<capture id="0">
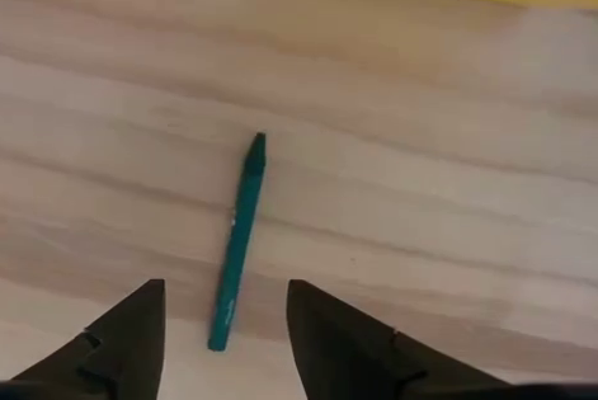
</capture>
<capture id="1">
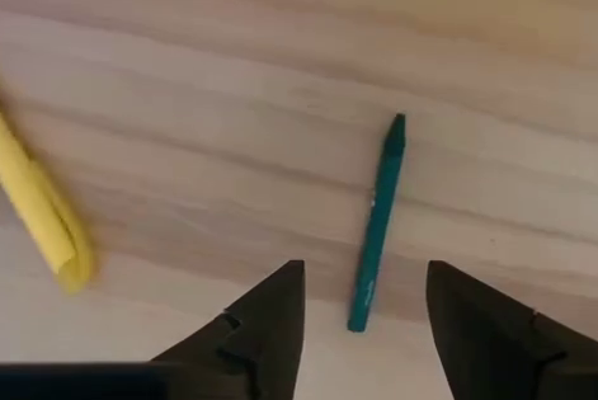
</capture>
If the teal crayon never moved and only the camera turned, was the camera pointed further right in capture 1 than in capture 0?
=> No.
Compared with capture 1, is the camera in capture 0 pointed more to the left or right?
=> Right.
